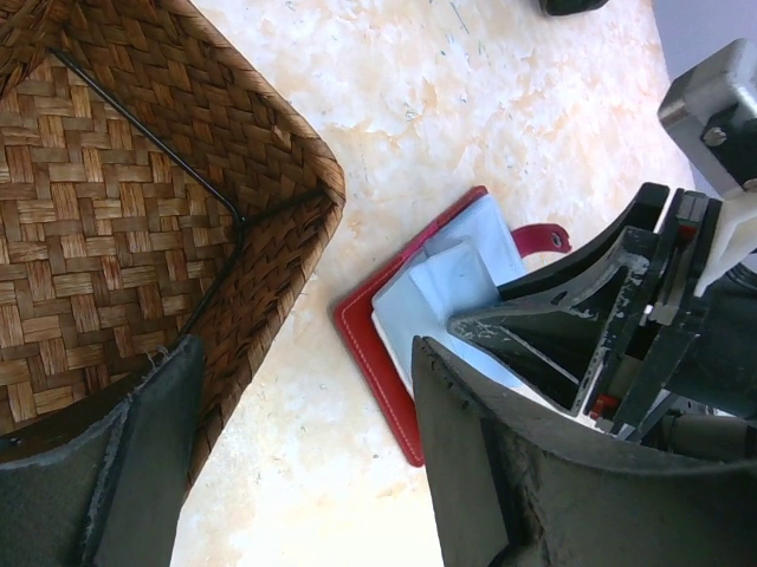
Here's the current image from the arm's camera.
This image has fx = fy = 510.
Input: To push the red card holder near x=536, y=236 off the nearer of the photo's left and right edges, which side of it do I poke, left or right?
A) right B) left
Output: B)
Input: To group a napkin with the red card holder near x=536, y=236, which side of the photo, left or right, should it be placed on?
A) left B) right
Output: B)
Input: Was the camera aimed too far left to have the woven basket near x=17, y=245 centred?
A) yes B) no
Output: B)
